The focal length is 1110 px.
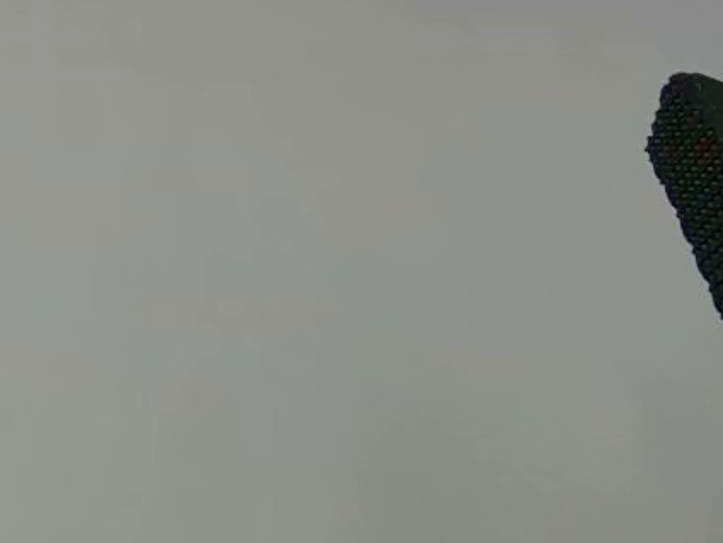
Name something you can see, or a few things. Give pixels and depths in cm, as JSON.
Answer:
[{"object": "bare tabletop", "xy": [142, 220], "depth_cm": 31.4}]

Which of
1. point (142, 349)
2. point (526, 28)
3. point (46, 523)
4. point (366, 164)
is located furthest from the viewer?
point (526, 28)

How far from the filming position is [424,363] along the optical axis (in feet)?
0.95

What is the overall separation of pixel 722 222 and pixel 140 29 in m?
0.30

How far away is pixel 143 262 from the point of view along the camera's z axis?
0.30 meters

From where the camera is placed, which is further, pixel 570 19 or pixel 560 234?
pixel 570 19

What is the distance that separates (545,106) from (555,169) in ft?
0.11

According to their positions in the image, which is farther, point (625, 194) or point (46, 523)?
point (625, 194)

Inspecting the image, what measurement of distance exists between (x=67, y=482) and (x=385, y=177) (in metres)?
0.14

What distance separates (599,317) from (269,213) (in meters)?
0.09

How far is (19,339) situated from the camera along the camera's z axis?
27.7cm

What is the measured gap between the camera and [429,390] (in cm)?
28.4

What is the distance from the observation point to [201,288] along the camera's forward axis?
0.979ft

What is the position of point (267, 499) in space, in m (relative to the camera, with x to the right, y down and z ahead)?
(-0.022, 0.051, 0.254)

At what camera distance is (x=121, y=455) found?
256 millimetres

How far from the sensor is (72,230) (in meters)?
0.31

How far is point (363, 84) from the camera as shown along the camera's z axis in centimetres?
37.6

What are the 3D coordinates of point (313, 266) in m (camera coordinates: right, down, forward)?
(-0.014, -0.002, 0.310)
